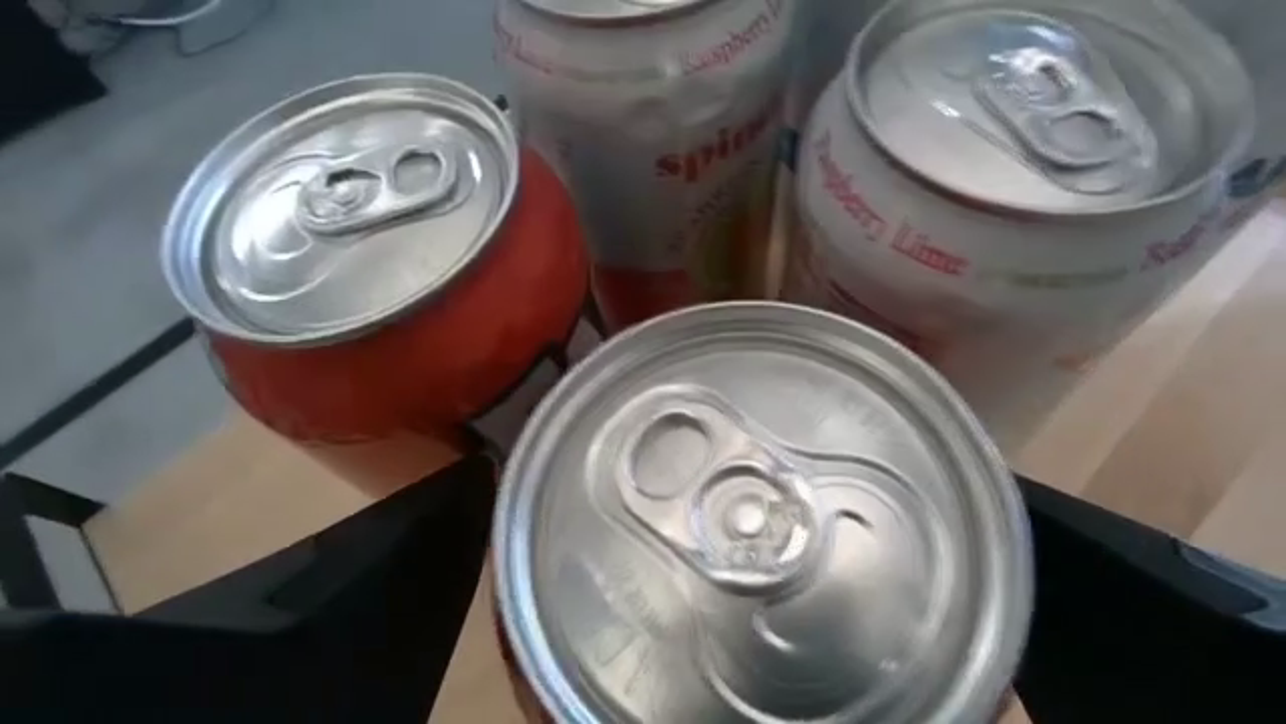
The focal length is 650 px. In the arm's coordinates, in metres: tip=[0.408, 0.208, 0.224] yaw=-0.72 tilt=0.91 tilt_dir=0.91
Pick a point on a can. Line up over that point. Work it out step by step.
Can: pixel (760, 511)
Going straight down, the gripper lands at: (708, 482)
Error right in the image ≈ 0.005 m
Error up in the image ≈ -0.018 m
Image right, in the arm's axes = (cos(yaw), sin(yaw)) = (cos(-0.72), sin(-0.72)) = (0.752, -0.659)
Image up, in the arm's axes = (-sin(yaw), cos(yaw)) = (0.659, 0.752)
Move = error right × image right + error up × image up = 0.005 × (0.752, -0.659) + (-0.018) × (0.659, 0.752) = (-0.008, -0.017) m
Goal = tip + move = (0.408, 0.208) + (-0.008, -0.017) = (0.400, 0.191) m
Distance to move = √((-0.008)² + (-0.017)²) = 0.019 m
Already lined up (within 0.02 m)? 0.019 < 0.02, so yes
